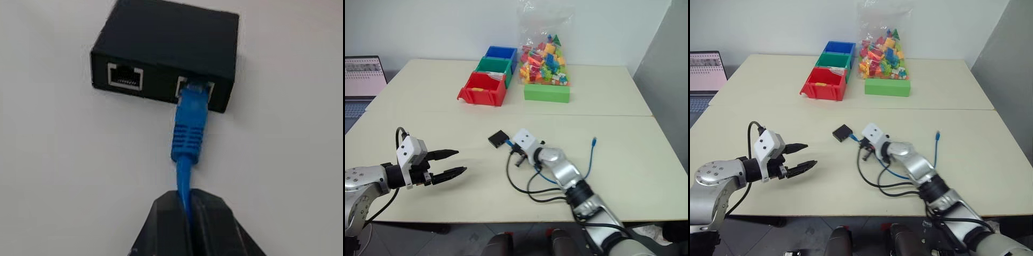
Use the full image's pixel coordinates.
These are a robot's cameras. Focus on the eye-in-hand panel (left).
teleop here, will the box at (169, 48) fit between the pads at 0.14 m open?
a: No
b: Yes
b
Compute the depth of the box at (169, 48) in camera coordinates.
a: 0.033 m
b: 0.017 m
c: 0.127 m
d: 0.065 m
c
